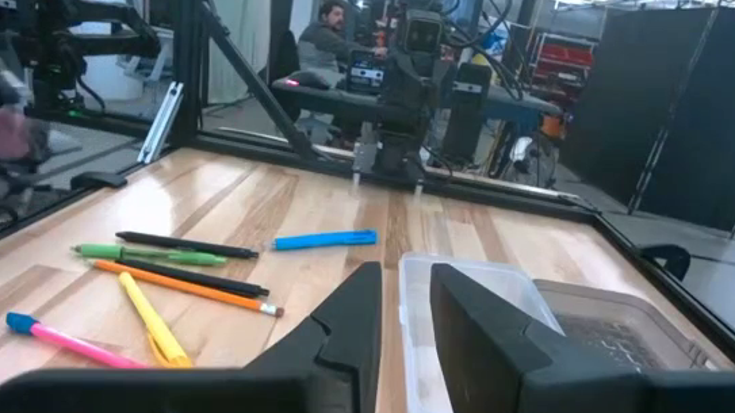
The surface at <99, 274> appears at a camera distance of 38.5 centimeters.
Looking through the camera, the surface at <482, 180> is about 83.0 centimeters away.
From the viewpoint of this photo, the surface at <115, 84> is 344.5 centimeters away.
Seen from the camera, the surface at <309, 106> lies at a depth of 119.6 centimeters.
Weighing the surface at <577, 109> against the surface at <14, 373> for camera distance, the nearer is the surface at <14, 373>.
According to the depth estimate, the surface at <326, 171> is 76.1 centimeters from the camera.
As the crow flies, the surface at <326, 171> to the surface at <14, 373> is 53.5 centimeters.
